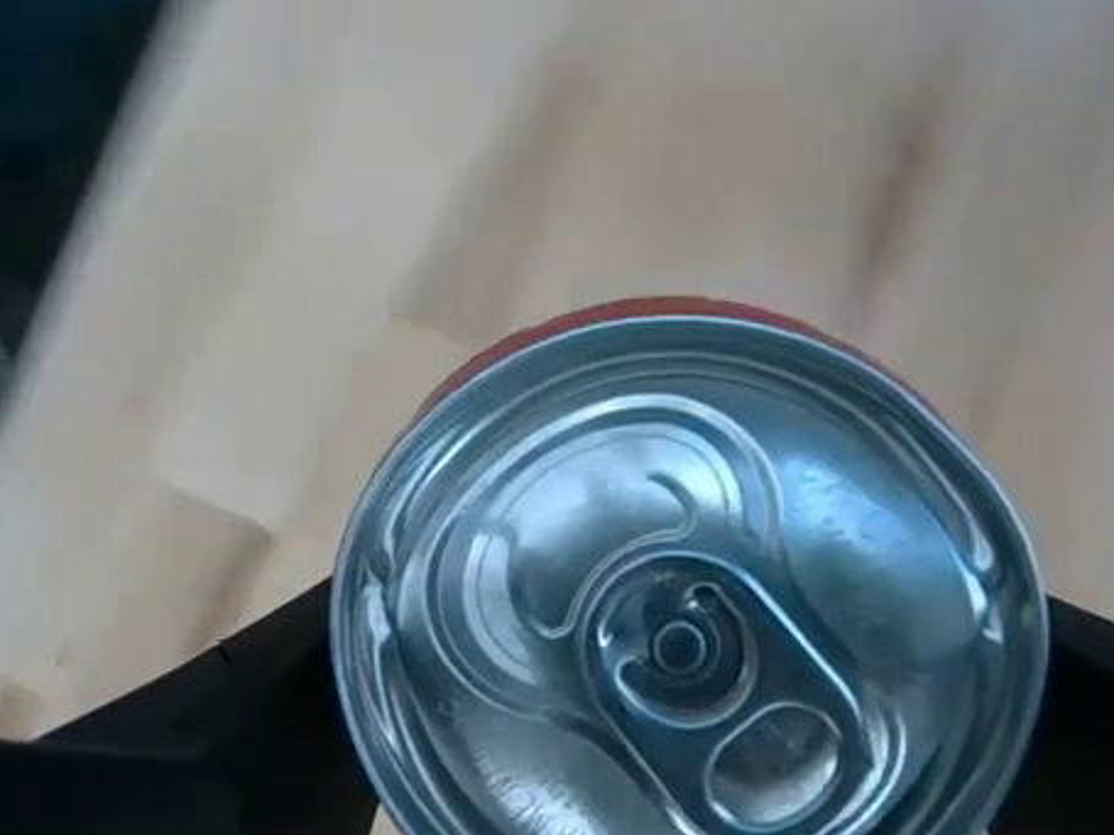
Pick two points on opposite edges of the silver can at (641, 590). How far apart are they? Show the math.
Physical size ≈ 6.5 cm
Endpoints: (336, 590), (1039, 590)
Size in the image = 1039 - 336 = 703 px
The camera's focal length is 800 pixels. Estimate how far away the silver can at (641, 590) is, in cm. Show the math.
Depth = focal length × physical size / size in the image = 800 × 6.5 / 703 = 7.4 cm
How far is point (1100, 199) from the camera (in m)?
0.219
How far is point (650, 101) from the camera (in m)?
0.232
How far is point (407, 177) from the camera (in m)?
0.235
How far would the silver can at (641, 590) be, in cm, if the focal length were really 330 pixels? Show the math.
Depth = focal length × physical size / size in the image = 330 × 6.5 / 703 = 3.1 cm
